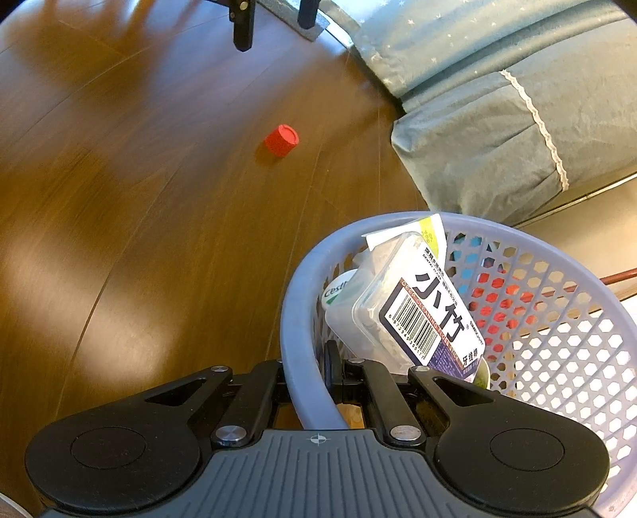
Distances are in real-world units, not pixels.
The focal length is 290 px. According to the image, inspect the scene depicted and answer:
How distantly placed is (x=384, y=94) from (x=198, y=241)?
809mm

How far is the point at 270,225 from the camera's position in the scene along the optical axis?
0.312m

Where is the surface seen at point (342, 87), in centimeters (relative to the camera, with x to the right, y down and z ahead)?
(6.8, -42.7, 58.0)

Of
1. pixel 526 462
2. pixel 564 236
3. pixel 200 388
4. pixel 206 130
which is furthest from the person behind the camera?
pixel 564 236

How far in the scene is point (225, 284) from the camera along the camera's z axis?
25.4 centimetres

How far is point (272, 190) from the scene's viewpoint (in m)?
0.331

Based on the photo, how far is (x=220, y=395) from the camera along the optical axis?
77 mm

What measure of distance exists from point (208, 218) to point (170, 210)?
39 mm

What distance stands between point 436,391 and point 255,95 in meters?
0.427

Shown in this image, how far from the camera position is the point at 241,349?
0.242m

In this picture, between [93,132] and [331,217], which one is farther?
[331,217]

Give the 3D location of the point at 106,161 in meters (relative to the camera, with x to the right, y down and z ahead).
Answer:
(-0.181, -0.100, 0.201)

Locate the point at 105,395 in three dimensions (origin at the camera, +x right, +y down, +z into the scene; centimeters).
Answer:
(-14.2, 8.2, 15.4)

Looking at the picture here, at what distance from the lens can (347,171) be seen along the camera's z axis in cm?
46.2

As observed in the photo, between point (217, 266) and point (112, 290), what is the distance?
3.85 inches

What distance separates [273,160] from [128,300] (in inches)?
9.52

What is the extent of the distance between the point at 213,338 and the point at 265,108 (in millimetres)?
320

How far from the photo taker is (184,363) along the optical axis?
20.4 centimetres

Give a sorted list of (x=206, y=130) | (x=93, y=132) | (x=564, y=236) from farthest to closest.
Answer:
(x=564, y=236)
(x=206, y=130)
(x=93, y=132)

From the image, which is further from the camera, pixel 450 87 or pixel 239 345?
pixel 450 87

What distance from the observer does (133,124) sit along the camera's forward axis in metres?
0.226

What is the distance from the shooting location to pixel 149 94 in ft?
0.807

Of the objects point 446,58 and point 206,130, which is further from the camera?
point 446,58
